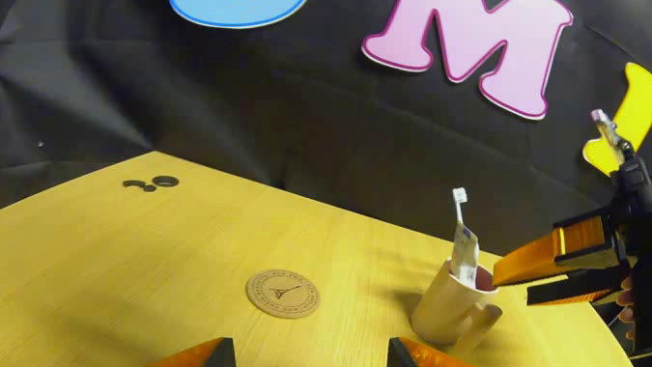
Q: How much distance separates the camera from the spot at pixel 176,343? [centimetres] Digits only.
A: 22.8
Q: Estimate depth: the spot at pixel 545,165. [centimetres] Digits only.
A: 51.4
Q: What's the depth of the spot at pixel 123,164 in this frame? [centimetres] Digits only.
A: 55.3
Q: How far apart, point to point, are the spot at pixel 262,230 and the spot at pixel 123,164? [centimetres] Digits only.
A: 36.3
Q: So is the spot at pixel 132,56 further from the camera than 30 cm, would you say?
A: Yep.
